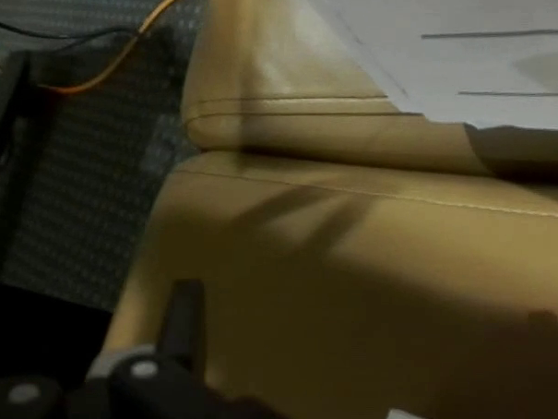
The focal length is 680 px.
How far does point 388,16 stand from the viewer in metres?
0.179

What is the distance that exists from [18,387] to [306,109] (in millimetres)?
246

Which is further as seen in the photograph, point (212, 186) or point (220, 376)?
point (212, 186)

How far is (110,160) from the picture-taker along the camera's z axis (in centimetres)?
114.8

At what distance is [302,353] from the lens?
0.282m

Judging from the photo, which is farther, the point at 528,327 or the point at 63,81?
the point at 63,81

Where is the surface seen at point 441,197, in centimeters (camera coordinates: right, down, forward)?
(6.7, -0.5, 28.1)

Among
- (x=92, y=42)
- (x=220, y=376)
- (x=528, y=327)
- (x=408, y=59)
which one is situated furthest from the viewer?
(x=92, y=42)

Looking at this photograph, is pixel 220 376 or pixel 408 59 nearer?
pixel 408 59

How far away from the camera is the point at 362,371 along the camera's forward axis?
264 mm

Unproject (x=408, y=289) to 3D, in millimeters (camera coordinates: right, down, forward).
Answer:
(51, 32, 268)

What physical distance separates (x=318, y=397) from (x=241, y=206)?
0.355 feet

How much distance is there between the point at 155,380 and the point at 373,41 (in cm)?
12.4

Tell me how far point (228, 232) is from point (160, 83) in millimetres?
849

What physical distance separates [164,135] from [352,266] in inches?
33.03

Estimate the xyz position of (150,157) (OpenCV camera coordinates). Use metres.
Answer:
(-0.206, -0.083, 1.085)

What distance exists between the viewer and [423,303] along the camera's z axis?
262 millimetres

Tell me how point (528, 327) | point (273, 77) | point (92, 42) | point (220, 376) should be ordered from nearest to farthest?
point (528, 327) < point (220, 376) < point (273, 77) < point (92, 42)

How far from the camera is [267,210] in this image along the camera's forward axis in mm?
325

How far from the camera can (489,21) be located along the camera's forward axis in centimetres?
17.2

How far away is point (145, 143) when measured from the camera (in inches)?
43.57

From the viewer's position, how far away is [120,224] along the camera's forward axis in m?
1.075

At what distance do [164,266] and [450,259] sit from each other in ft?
0.504
